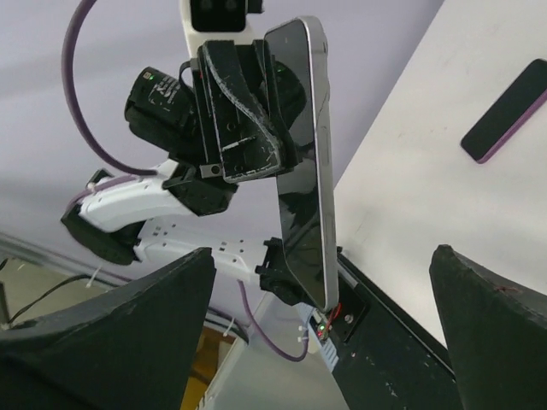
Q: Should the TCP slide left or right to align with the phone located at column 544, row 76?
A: Right, as far as I can tell.
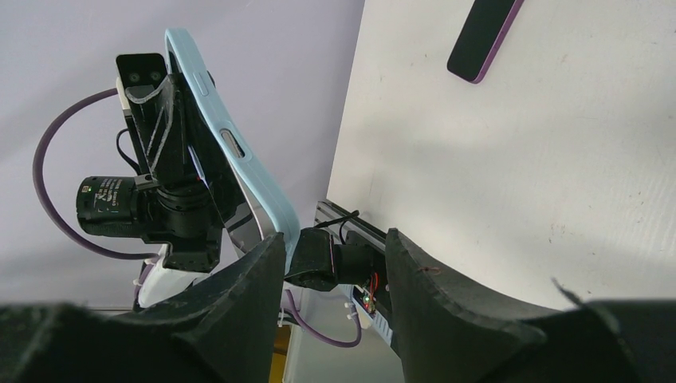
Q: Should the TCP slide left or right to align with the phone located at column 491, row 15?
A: Right, as far as I can tell.
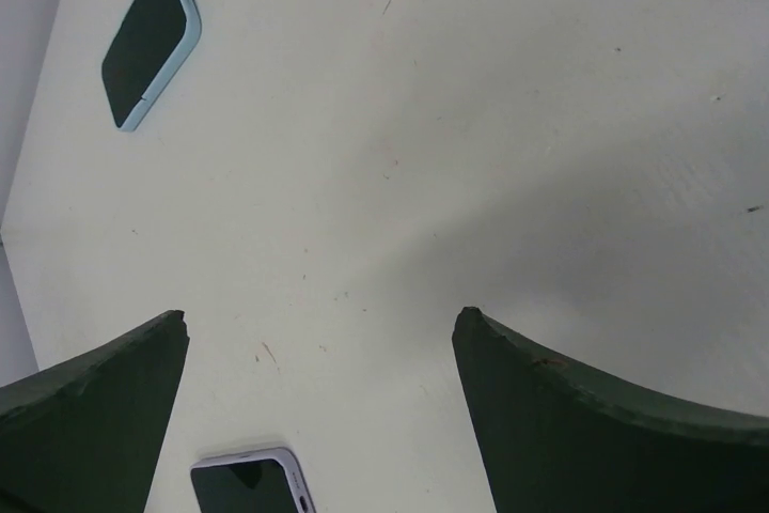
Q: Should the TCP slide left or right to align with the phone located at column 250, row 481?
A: Left, as far as I can tell.
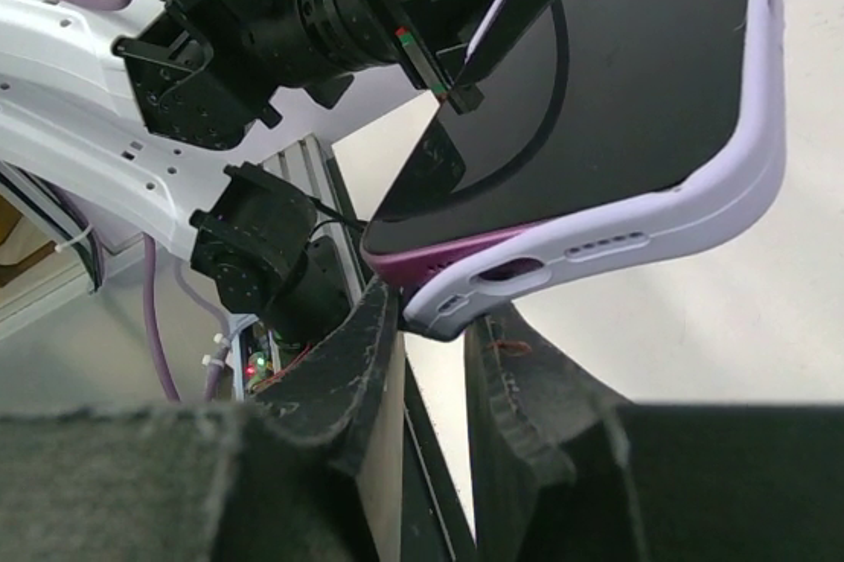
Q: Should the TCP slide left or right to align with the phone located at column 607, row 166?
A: Right, as far as I can tell.
